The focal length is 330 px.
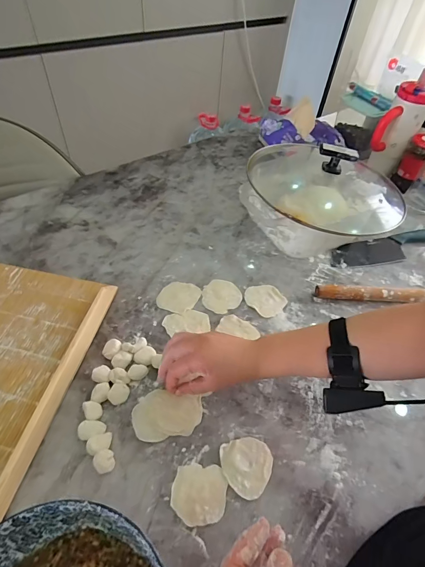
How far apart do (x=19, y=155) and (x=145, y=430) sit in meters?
0.66

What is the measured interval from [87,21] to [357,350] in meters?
1.54

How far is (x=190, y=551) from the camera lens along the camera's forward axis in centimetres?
37.1

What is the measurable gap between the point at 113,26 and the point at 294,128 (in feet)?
3.25

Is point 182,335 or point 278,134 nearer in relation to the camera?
point 182,335

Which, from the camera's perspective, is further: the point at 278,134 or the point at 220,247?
the point at 278,134

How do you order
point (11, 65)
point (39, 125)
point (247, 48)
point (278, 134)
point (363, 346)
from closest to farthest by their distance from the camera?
point (363, 346)
point (278, 134)
point (11, 65)
point (39, 125)
point (247, 48)

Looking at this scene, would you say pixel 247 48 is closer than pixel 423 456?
No

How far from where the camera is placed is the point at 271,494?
1.341 ft

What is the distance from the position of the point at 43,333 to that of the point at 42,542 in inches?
10.97

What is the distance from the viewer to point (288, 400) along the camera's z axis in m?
0.49

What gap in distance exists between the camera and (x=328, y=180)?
73.3cm

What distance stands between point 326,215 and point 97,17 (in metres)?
1.25

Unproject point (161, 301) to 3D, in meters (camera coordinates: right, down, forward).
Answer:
(-0.089, 0.032, 0.582)

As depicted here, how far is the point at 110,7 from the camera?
125.4cm

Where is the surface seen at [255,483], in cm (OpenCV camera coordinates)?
(5.5, 25.1, 41.5)

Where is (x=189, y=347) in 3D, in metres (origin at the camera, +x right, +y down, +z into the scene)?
(-0.031, 0.086, 0.443)

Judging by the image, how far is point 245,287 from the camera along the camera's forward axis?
0.62m

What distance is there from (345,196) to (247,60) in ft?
4.34

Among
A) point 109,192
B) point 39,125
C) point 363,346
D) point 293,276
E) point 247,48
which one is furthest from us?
point 247,48

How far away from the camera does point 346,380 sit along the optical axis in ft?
1.32

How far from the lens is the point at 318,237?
60.6 cm

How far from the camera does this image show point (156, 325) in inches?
21.84
